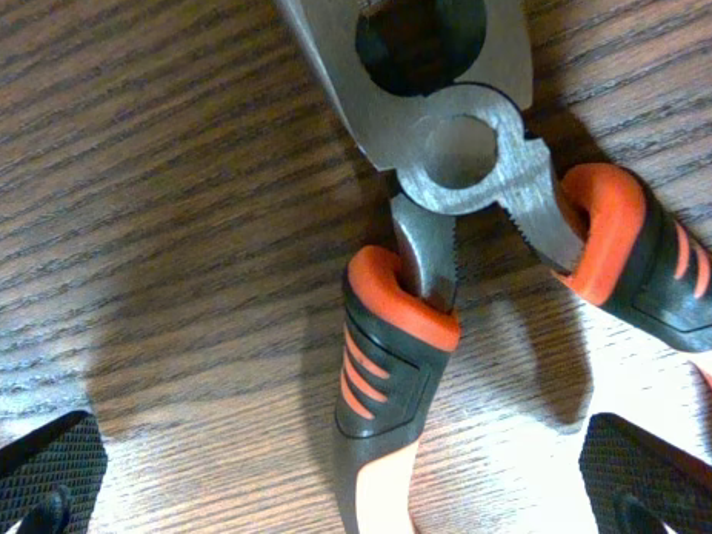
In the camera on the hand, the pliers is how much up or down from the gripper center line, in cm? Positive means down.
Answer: -4.4
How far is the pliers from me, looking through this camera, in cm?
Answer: 6.4
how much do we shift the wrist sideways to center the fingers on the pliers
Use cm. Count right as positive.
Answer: 3.7
